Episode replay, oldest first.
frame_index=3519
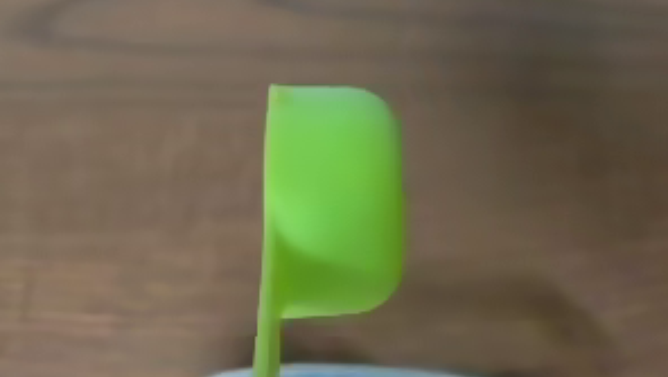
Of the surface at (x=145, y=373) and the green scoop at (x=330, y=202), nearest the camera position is the green scoop at (x=330, y=202).
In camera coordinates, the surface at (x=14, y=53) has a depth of 15 inches.
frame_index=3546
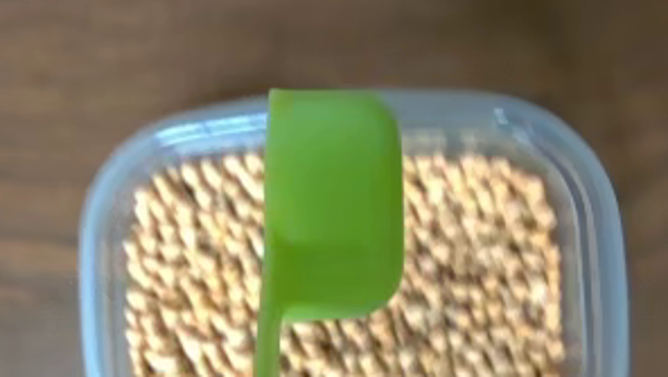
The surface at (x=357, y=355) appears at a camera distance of 9 inches.
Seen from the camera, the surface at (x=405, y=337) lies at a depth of 9 inches.
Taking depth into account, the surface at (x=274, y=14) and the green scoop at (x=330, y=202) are 8 inches apart.
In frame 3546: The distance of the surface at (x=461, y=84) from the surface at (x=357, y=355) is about 5 inches.
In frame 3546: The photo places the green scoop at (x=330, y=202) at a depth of 5 inches.
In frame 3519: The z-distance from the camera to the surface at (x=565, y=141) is 14 inches.
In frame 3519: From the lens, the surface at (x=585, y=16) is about 14 inches away.
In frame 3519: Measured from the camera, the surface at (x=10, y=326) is 13 inches away.
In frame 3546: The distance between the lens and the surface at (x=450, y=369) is 9 inches.
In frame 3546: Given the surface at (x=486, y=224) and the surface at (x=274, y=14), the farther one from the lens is the surface at (x=274, y=14).
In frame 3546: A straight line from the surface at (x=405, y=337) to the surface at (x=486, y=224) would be 2 inches long.
